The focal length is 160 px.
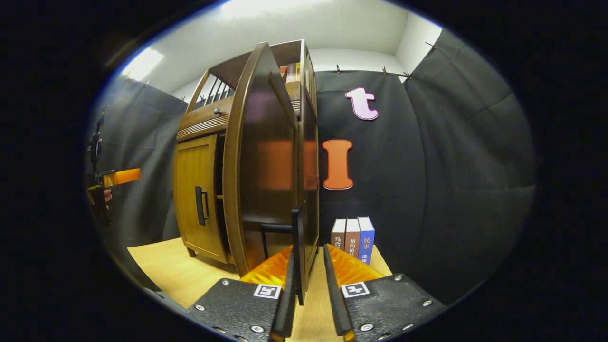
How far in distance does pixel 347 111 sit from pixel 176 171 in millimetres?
988

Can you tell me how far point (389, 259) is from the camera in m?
0.736

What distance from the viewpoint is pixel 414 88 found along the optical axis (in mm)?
723

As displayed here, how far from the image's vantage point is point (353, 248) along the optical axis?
37.6cm

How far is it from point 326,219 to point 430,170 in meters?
0.742

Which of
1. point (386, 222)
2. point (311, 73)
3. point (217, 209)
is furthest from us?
point (386, 222)

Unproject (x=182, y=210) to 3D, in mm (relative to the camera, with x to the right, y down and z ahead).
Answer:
(-510, 170, 464)

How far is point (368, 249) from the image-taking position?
0.364 metres

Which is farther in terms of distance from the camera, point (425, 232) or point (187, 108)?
point (425, 232)

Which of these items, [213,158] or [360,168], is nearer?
[213,158]

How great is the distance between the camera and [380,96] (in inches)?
32.31

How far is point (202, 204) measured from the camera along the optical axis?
0.398m

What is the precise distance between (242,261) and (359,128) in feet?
2.994

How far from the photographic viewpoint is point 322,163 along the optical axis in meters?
0.856

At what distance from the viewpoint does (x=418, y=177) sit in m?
0.740

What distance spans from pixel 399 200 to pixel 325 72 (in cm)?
114.8

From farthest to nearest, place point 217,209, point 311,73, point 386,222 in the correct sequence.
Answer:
point 386,222
point 311,73
point 217,209

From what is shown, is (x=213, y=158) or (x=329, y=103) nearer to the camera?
(x=213, y=158)

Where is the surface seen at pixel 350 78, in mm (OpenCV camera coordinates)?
(334, -807, 873)

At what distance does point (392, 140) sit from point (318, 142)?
0.455 m

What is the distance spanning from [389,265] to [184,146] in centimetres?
137.2

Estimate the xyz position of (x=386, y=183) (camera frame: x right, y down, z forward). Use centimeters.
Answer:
(47.2, 5.8, 78.6)

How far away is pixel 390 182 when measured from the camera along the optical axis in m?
0.783
